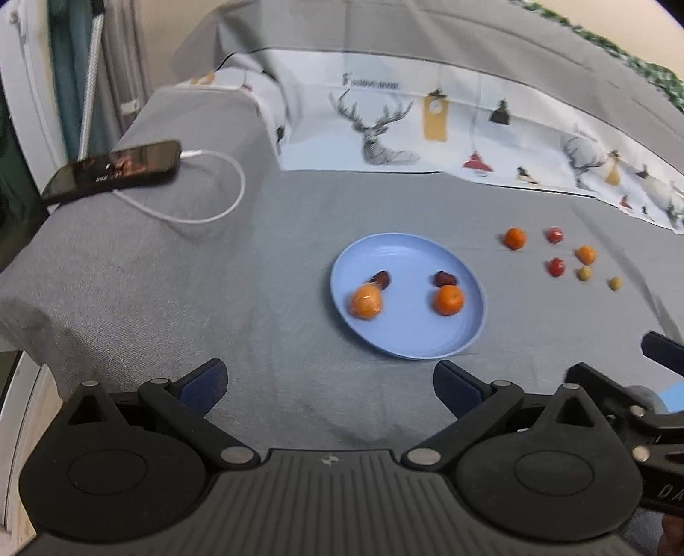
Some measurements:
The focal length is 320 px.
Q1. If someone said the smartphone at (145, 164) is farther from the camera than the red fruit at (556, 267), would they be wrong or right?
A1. wrong

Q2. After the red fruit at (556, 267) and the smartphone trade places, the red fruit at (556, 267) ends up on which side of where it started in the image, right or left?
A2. left

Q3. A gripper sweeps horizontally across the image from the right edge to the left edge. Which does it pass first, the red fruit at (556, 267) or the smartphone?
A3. the red fruit

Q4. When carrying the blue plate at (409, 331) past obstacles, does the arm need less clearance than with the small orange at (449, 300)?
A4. no

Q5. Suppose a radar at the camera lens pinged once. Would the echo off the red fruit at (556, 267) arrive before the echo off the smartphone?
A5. no

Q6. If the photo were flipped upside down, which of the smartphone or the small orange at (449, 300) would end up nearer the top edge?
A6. the small orange

